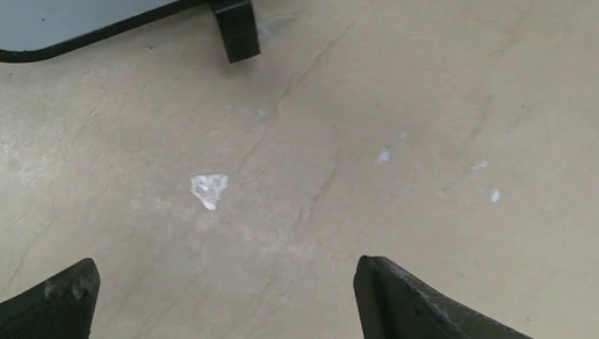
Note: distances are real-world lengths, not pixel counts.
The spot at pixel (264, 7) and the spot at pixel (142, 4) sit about 57 mm from each other.
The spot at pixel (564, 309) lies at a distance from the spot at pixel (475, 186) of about 116 mm.
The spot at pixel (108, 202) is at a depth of 212 mm.
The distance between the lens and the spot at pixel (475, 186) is 264 mm.
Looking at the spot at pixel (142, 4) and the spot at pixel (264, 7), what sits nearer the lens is the spot at pixel (142, 4).
